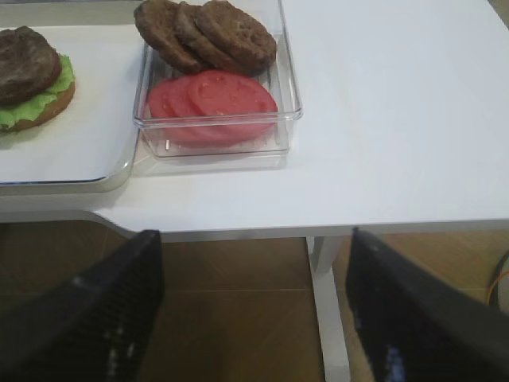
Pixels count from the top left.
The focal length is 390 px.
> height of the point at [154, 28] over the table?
It's 64 millimeters up.
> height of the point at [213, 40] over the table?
Its height is 51 millimeters.
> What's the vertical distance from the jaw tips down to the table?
The drop is 150 millimeters.
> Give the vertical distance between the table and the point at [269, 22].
It's 19 millimeters up.
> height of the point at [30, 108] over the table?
It's 23 millimeters up.
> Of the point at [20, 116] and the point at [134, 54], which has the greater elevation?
It's the point at [20, 116].
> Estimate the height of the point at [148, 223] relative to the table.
Its height is 0 millimeters.
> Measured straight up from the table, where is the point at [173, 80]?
Its height is 28 millimeters.
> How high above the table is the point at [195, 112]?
Its height is 34 millimeters.
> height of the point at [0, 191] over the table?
Its height is 19 millimeters.
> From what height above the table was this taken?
It's 264 millimeters up.
